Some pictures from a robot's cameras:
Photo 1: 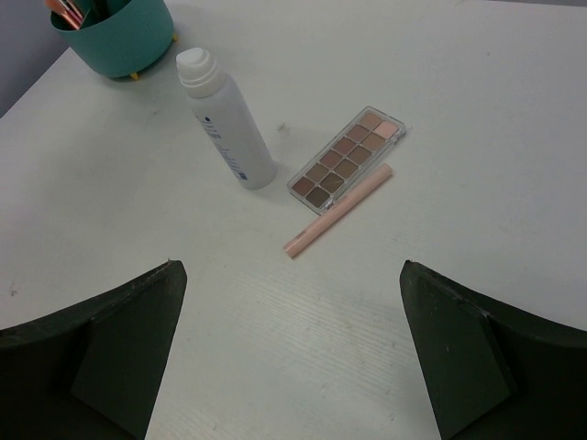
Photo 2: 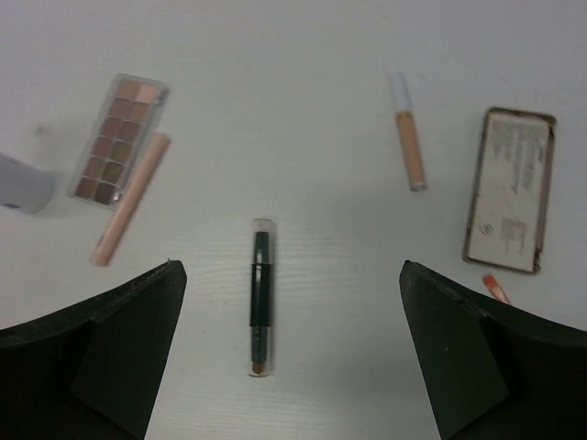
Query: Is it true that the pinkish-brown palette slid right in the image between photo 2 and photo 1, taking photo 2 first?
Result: yes
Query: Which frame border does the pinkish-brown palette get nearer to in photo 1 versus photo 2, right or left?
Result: right
